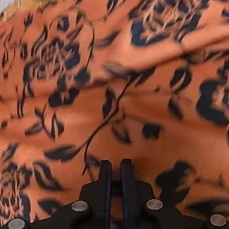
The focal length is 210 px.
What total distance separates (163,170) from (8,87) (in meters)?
0.186

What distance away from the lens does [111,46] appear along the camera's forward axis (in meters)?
0.159

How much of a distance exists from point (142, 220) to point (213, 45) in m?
0.117

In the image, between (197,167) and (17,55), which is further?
(17,55)

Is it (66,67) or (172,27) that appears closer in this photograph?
(172,27)

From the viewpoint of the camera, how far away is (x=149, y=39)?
0.144 meters

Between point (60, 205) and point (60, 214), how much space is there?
6.3cm

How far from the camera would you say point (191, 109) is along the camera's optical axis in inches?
4.79

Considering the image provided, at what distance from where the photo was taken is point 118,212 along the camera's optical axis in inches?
4.49

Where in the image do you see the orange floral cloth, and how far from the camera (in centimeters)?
(125, 77), 15.0 centimeters

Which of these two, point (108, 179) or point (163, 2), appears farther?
point (163, 2)

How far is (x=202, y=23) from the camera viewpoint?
0.128m

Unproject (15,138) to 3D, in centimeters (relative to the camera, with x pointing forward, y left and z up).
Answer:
(17.8, 9.4, -2.4)

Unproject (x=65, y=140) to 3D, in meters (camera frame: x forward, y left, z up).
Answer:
(0.156, 0.039, -0.021)

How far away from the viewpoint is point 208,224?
2.54 inches

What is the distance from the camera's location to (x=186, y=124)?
0.392 ft

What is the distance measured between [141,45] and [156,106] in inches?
1.93

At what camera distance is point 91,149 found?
0.143 m
